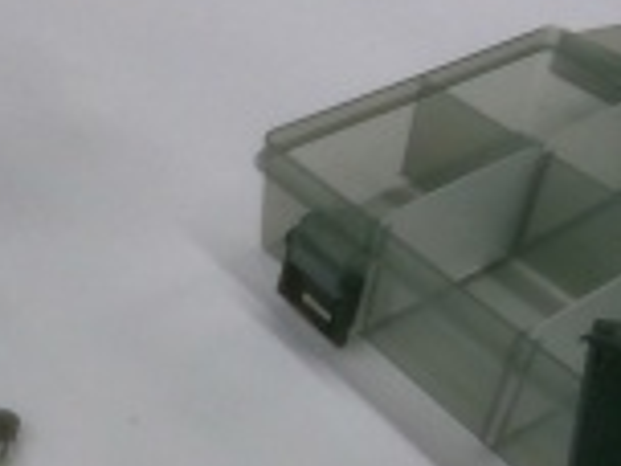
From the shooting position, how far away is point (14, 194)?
291mm

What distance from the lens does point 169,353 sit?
9.58 inches

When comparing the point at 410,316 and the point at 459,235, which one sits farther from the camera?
the point at 459,235

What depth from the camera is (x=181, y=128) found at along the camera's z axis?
1.087ft

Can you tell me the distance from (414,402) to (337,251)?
0.148 ft

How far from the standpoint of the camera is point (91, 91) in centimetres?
34.5

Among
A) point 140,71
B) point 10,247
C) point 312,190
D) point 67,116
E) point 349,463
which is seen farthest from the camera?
point 140,71

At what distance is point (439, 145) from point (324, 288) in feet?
0.249

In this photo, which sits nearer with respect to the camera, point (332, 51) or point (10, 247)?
point (10, 247)

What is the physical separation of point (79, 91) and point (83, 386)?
15.3 centimetres

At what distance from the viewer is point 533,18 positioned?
425 millimetres

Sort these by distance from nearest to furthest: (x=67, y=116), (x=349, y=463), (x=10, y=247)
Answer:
1. (x=349, y=463)
2. (x=10, y=247)
3. (x=67, y=116)

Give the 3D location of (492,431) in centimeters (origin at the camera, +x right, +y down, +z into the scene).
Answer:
(4.4, 4.9, 22.5)

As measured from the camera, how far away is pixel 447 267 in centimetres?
26.5

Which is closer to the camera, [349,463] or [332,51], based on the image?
[349,463]

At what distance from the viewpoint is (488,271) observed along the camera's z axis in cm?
28.1

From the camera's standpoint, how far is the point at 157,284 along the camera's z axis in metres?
0.264

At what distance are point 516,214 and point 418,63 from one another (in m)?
0.129

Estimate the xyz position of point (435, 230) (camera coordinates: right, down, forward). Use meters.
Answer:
(0.033, 0.000, 0.250)

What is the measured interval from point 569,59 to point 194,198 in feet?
0.448

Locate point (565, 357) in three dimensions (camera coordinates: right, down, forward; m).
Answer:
(0.060, 0.030, 0.223)

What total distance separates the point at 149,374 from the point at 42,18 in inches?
8.48

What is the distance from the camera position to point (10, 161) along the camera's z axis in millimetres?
306
